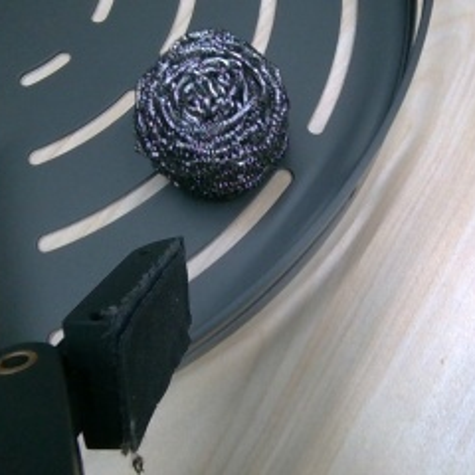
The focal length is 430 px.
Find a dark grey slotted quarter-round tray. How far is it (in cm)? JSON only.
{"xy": [6, 198], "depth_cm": 18.4}
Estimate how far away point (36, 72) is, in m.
0.202
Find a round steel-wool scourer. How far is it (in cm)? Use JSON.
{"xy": [210, 111], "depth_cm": 14.9}
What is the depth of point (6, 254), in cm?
17.7
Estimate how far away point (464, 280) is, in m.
0.177
